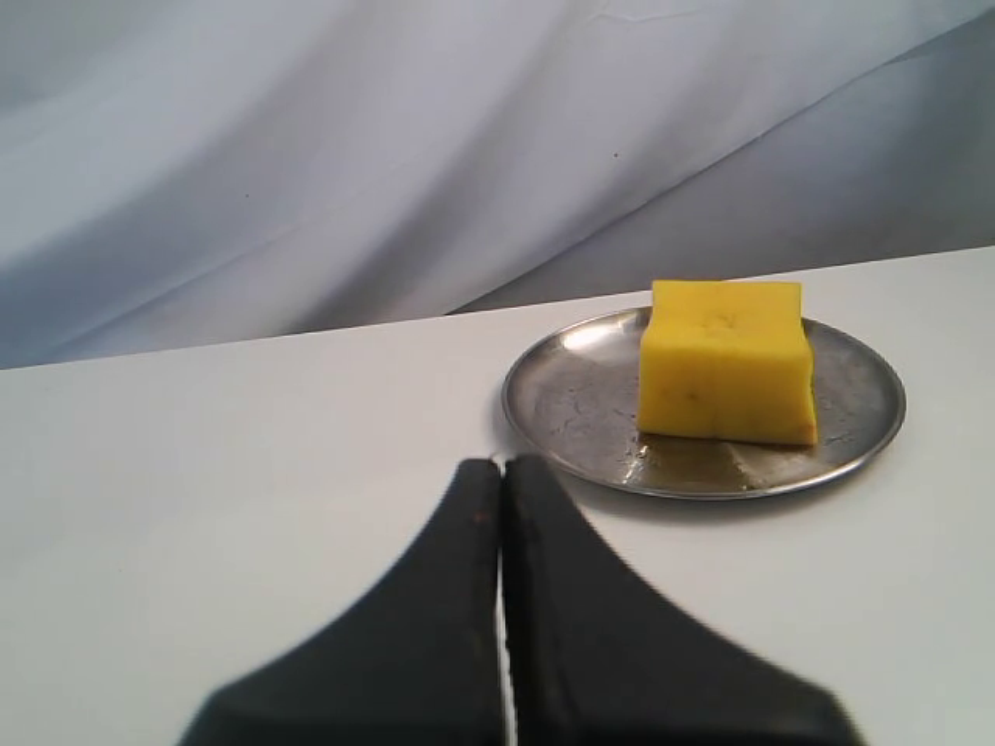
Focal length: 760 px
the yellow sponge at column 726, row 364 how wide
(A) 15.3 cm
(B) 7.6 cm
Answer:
B
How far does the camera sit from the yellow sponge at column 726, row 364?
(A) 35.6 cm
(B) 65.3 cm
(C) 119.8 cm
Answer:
A
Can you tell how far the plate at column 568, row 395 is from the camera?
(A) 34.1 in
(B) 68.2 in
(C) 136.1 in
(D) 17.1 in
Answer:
D
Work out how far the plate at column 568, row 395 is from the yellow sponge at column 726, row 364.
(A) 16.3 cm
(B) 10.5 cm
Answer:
B
